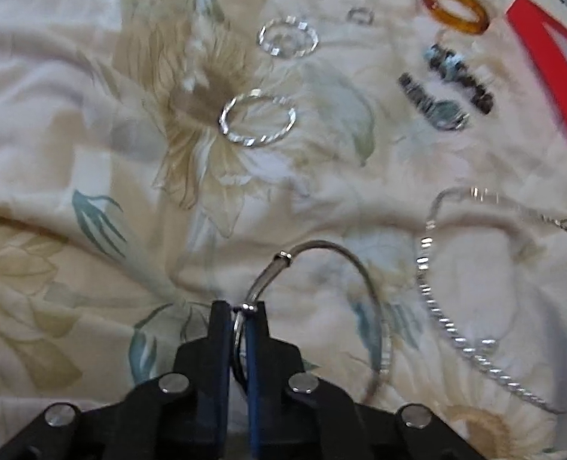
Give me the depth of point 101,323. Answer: 11 cm.
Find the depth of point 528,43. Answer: 31 cm.
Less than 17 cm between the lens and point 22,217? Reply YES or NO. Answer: YES.
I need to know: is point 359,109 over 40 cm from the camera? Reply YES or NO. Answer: NO.
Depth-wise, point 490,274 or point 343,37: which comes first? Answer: Point 490,274.
